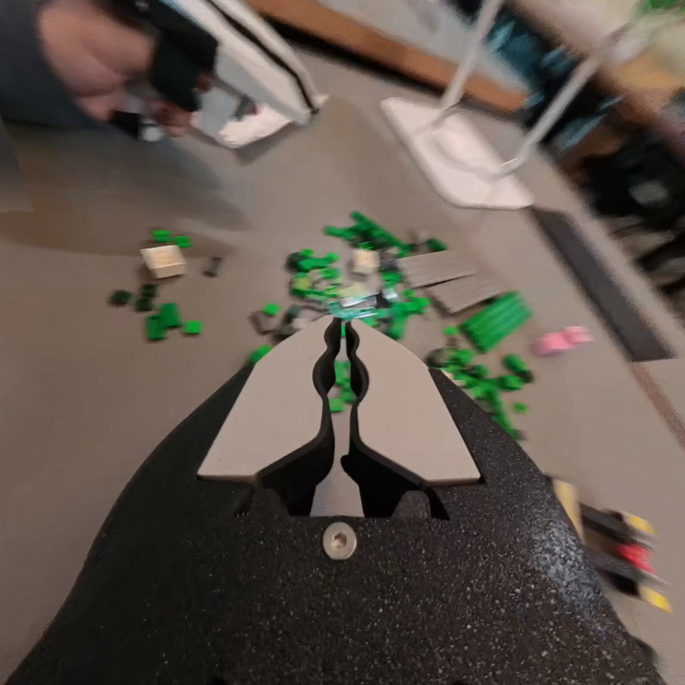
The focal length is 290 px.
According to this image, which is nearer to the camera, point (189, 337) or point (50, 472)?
point (50, 472)

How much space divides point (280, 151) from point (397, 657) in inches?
13.79

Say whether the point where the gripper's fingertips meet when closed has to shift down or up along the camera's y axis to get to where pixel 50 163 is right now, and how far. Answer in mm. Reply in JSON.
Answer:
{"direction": "up", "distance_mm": 113}

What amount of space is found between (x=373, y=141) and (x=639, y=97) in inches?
65.83

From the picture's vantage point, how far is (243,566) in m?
0.046

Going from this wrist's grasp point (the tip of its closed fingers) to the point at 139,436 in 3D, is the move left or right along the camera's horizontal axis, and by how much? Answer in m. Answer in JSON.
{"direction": "left", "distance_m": 0.102}

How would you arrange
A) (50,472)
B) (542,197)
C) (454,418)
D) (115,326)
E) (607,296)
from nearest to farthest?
(454,418)
(50,472)
(115,326)
(607,296)
(542,197)

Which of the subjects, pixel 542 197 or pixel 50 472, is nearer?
pixel 50 472

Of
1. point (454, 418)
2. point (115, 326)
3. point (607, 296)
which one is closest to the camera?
point (454, 418)

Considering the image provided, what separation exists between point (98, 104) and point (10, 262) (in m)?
0.126

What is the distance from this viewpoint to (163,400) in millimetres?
154

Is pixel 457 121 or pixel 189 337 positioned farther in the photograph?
pixel 457 121

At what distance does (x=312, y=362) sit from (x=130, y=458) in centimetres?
11.2

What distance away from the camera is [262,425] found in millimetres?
75

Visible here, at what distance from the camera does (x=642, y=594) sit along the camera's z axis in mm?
171

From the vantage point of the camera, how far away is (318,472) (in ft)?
0.237

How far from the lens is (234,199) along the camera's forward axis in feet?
0.781

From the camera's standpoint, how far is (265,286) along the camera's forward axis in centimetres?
20.8

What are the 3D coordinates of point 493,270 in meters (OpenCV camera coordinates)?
(0.164, -0.078, 0.313)

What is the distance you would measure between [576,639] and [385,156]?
41.6 centimetres

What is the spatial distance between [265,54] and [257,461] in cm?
24.9

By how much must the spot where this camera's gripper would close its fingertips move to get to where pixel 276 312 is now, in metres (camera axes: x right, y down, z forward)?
(-0.046, -0.011, 0.058)

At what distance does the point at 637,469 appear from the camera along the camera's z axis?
24.1 cm

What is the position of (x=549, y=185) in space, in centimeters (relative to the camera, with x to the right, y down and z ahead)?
(35.4, -26.8, 49.1)

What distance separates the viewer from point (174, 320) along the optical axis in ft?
0.564

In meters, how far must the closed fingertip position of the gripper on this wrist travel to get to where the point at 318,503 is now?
0.098

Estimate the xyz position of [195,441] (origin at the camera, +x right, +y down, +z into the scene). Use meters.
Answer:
(-0.036, 0.024, 0.070)
